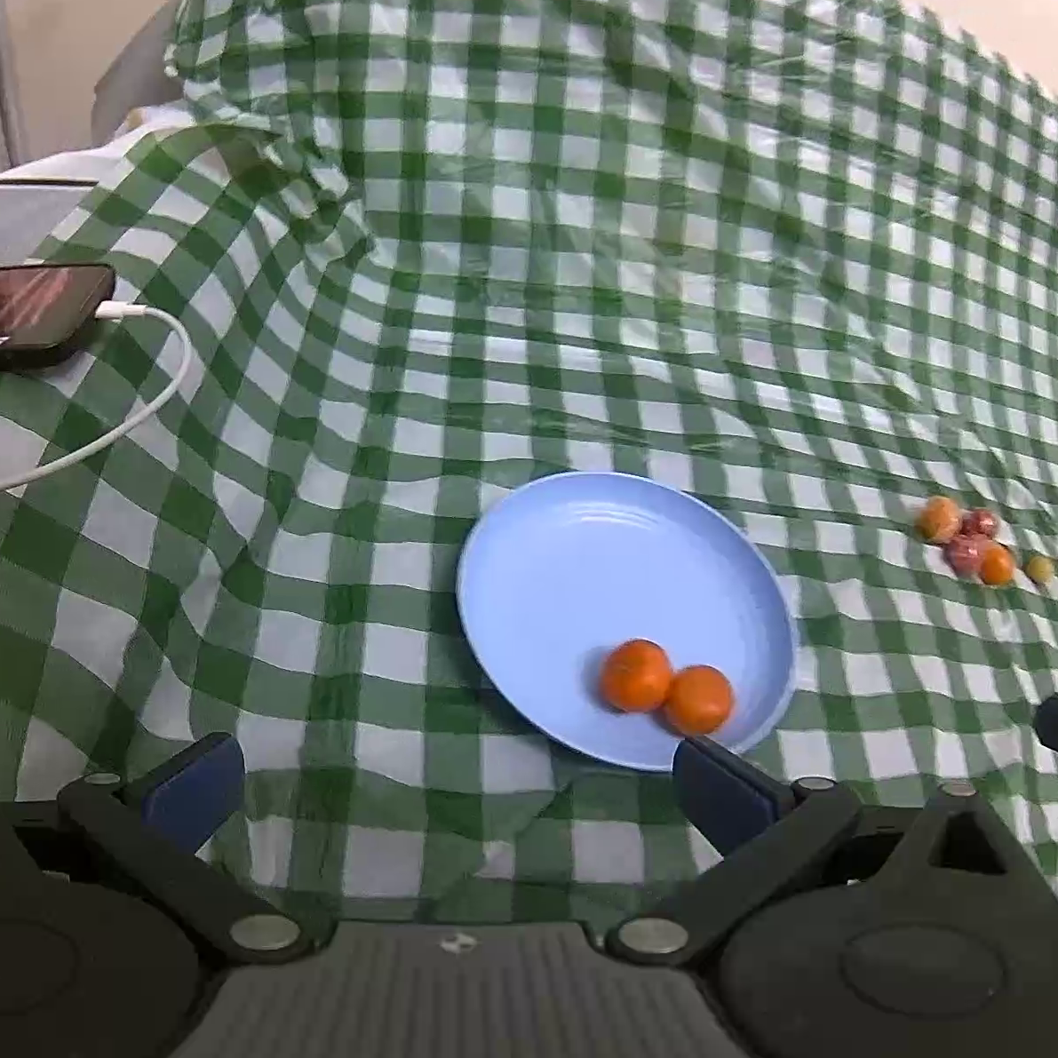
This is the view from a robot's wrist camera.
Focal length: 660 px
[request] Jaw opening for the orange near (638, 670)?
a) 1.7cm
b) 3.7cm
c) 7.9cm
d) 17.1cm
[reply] b
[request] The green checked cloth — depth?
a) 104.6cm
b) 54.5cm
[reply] b
